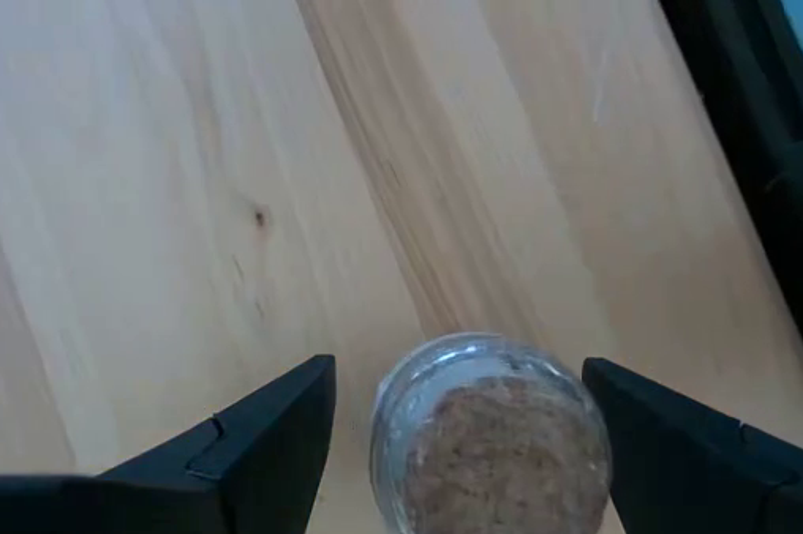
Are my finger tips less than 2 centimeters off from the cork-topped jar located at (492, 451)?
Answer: nope
